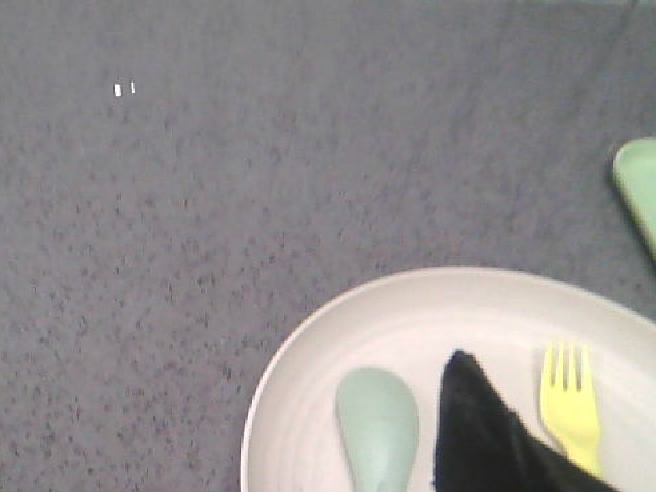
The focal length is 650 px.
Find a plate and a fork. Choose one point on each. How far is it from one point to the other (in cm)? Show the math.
Plate: at (311, 440), depth ≈ 29.6 cm
Fork: at (570, 407), depth ≈ 30.2 cm
Offset across the image ≈ 12.0 cm
Depth offset = 30.2 - 29.6 = 0.6 cm
Total distance = √(offset across the image² + depth offset²) = √(12.0² + 0.6²) = 12.0 cm
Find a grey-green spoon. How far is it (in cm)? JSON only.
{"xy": [379, 452], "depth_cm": 28.2}
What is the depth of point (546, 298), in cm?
32.8
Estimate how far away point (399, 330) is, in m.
0.33
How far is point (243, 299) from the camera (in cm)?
35.3
